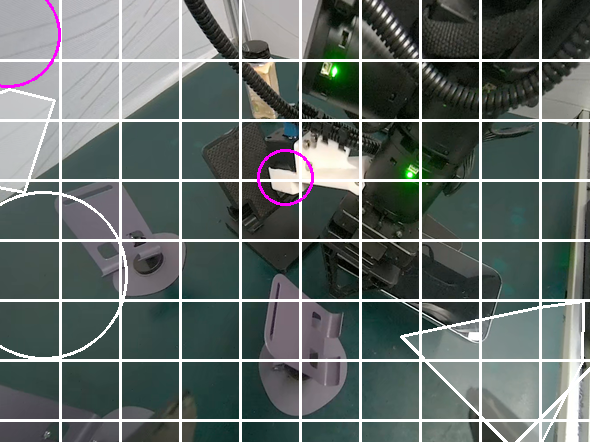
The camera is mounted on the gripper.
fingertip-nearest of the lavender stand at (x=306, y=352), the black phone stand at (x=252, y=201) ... The lavender stand.
